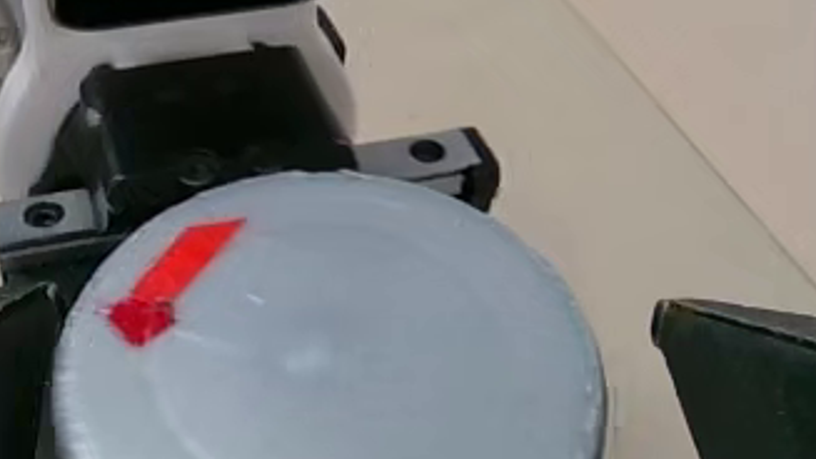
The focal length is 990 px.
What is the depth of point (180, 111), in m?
0.147
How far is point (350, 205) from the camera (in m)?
0.098
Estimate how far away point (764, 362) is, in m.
0.082
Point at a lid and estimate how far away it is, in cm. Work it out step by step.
Position in the image: (320, 390)
Edges: (58, 422), (602, 422)
Apparent size = 602 - 58 = 544 px
Real size ~ 4.6 cm
Distance = focal length * real size / apparent size = 990 * 4.6 / 544 = 8.4 cm
